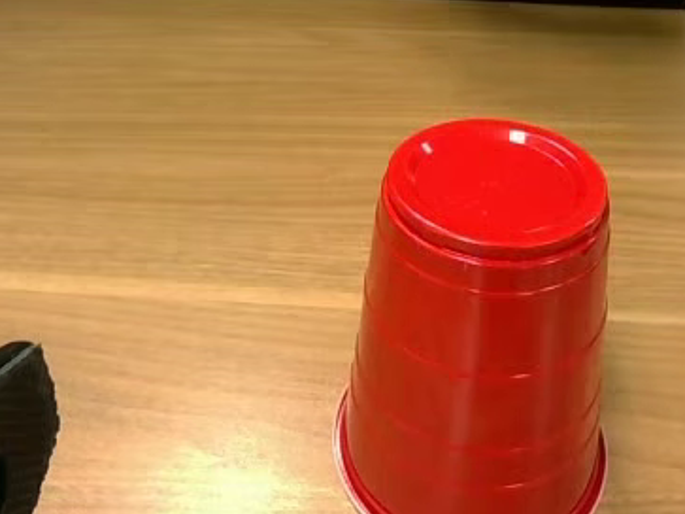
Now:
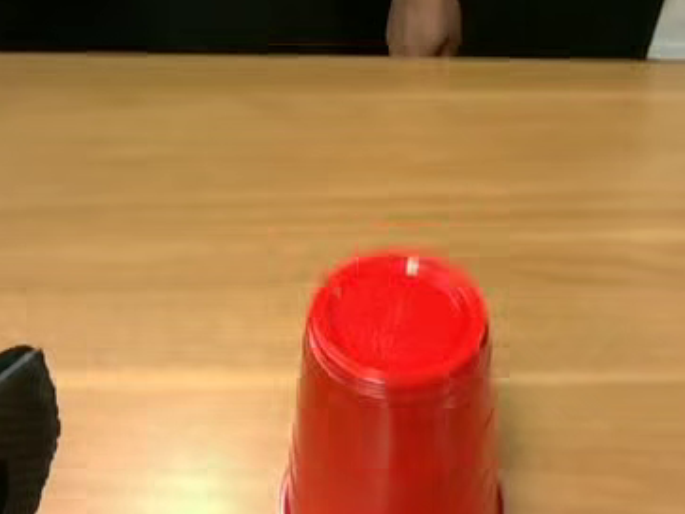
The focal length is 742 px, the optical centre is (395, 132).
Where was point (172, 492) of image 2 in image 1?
[216, 408]
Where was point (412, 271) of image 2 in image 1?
[511, 137]
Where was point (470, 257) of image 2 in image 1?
hidden
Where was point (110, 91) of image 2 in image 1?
[169, 22]
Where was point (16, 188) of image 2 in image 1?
[66, 104]
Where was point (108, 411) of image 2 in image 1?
[149, 321]
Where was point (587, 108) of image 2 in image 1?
[680, 56]
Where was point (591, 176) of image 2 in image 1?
out of view
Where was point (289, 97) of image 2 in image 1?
[356, 33]
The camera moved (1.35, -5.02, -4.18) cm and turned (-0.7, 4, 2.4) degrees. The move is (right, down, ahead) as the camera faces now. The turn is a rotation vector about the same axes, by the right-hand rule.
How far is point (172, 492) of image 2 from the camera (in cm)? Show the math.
Same point in image 1: (216, 408)
Lens distortion: small
Without the rotation = (216, 408) rotated by (0.7, -4, -2.4) degrees = (173, 411)
Shift in y = 411 - 492 = -81 px
Pixels from centre = 411 - 132 = 279 px
Depth = (focal length · move down - pixels from centre · move ahead) / shift = (742 · (-5.02) - 279 · (-4.18)) / (-81) = (-3724.84 - (-1166.22)) / (-81) = -2558.62 / (-81) = 31.6 cm
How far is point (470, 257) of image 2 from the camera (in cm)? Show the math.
Same point in image 1: hidden, so can't triangulate
Estimated depth ≈ 44.1 cm
